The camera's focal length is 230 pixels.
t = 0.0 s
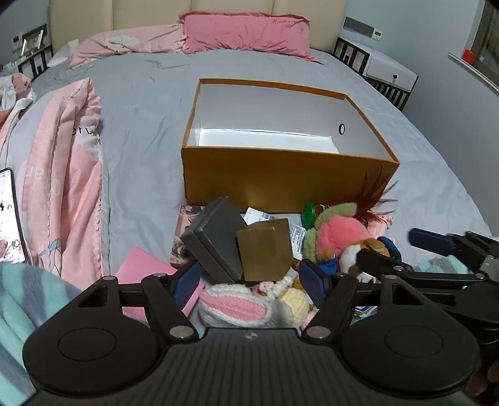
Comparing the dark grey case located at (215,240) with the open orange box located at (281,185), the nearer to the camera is the dark grey case.
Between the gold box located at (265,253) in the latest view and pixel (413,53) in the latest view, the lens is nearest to the gold box located at (265,253) in the latest view.
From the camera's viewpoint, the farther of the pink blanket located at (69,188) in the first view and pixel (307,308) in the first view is the pink blanket located at (69,188) in the first view.
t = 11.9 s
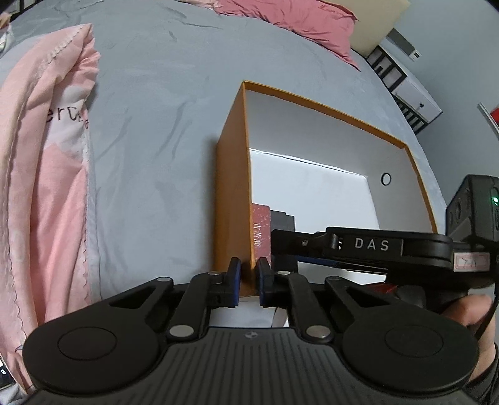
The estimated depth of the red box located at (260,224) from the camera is 19.0 centimetres.
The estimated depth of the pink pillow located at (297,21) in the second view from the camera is 74.4 centimetres.
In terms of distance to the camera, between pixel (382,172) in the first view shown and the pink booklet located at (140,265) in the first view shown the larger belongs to pixel (382,172) in the first view shown.
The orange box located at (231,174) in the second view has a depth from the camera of 22.1 centimetres.
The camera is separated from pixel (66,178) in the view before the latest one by 27.6 centimetres.
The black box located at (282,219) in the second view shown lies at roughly 21.5 centimetres from the camera.
